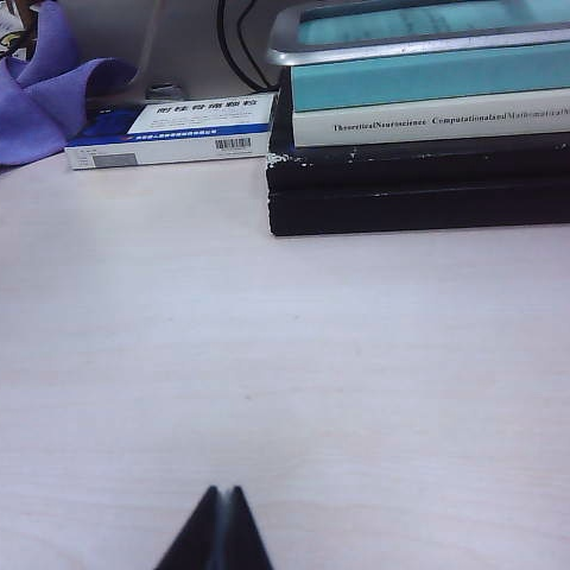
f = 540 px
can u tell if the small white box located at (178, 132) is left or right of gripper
Relative to the end effector, the small white box located at (178, 132) falls on the left.

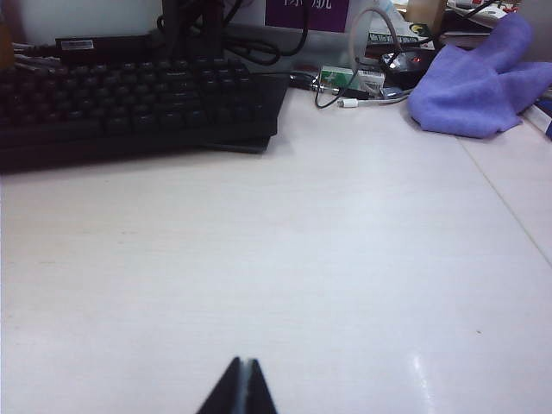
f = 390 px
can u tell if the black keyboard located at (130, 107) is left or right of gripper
Relative to the end effector, the black keyboard located at (130, 107) falls on the left.

